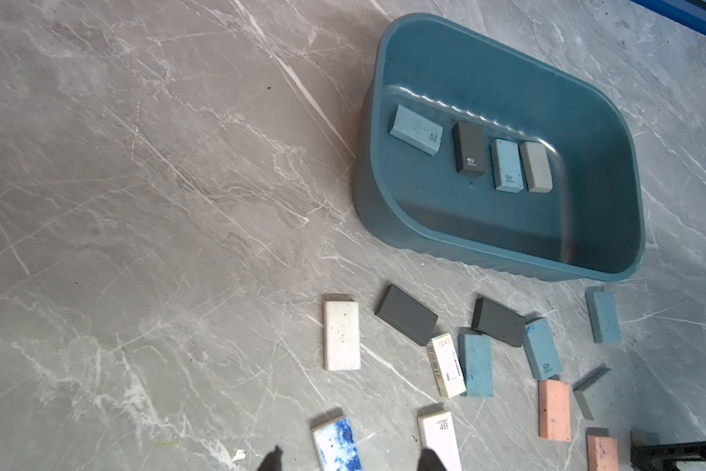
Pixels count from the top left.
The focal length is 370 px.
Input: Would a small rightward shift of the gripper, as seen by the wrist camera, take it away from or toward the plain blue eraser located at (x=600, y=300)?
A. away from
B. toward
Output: B
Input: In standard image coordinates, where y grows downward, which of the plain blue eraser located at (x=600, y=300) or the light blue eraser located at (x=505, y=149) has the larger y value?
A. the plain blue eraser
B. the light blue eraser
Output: A
